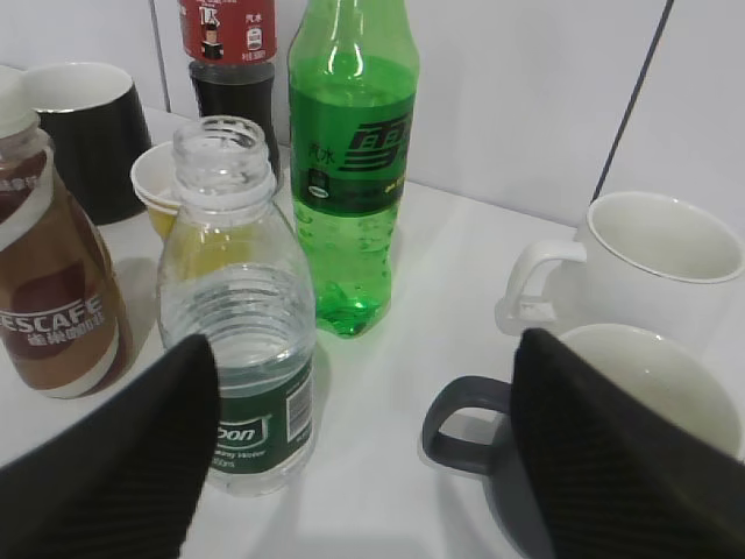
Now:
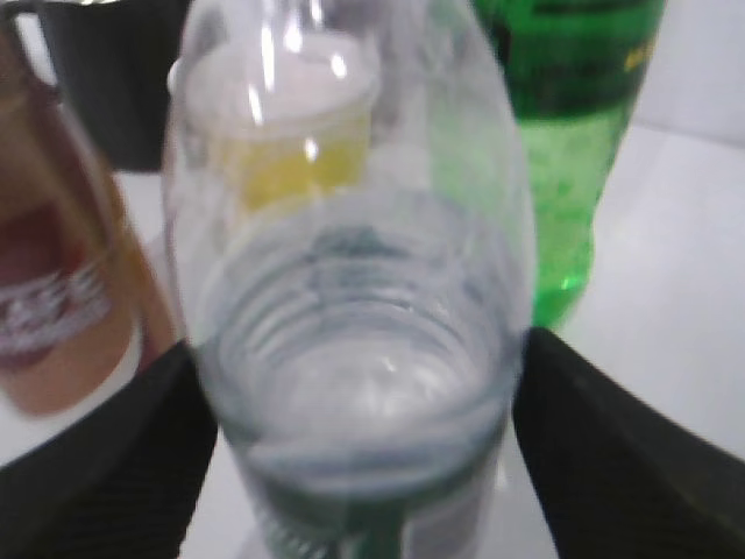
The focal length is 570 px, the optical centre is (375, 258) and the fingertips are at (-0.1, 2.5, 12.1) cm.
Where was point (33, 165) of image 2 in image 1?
[71, 241]
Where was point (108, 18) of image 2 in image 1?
[87, 121]
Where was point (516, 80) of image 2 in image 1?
[334, 197]
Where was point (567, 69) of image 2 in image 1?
[357, 193]
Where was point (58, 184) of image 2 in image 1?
[83, 250]
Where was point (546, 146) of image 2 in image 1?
[354, 225]
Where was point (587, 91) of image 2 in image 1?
[369, 202]
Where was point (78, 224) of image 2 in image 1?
[93, 271]
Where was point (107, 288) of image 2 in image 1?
[104, 307]
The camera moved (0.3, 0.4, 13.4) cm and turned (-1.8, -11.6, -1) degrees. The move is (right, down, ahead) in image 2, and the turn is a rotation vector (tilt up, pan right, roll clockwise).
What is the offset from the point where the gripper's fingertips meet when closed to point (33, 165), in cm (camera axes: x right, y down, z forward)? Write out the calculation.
Match in image 1: (71, 241)
Lens distortion: small
With the camera's turn undone = (71, 241) rotated by (1.8, 11.6, 1) degrees = (207, 221)
Shift in x = 207 - 33 = 174 px
Pixels from centre = 207 - 375 = -168 px
Depth = (focal length * move right - pixels from centre * move ahead) / shift = (570 * 0.3 - (-168) * 13.4) / 174 = (171 - (-2251.2)) / 174 = 2422.2 / 174 = 13.9 cm
Right of the camera ≈ -8.2 cm
Down from the camera ≈ -2.2 cm
Offset = (right, down, depth) - fingertips = (-8.2, -2.2, 13.9) - (-0.1, 2.5, 12.1) = (-8.1, -4.7, 1.8) cm
Between the fingers? no
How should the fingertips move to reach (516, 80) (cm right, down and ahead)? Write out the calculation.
Match in image 1: (334, 197)
Lens distortion: small
With the camera's turn undone = (334, 197) rotated by (1.8, 11.6, 1) degrees = (451, 179)
Shift in y = 179 - 80 = 99 px
Pixels from centre = 179 - 258 = -79 px
Depth = (focal length * move down - pixels from centre * move ahead) / shift = (570 * 0.4 - (-79) * 13.4) / 99 = (228 - (-1058.6)) / 99 = 1286.6 / 99 = 13.0 cm
Right of the camera = (x - centre x) * depth / focal length = (516 - 375) * 13.0 / 570 = 3.2 cm
Down from the camera = (y - centre y) * depth / focal length = (80 - 258) * 13.0 / 570 = -4.1 cm
Offset = (right, down, depth) - fingertips = (3.2, -4.1, 13.0) - (-0.1, 2.5, 12.1) = (3.3, -6.6, 0.9) cm
Between the fingers? no
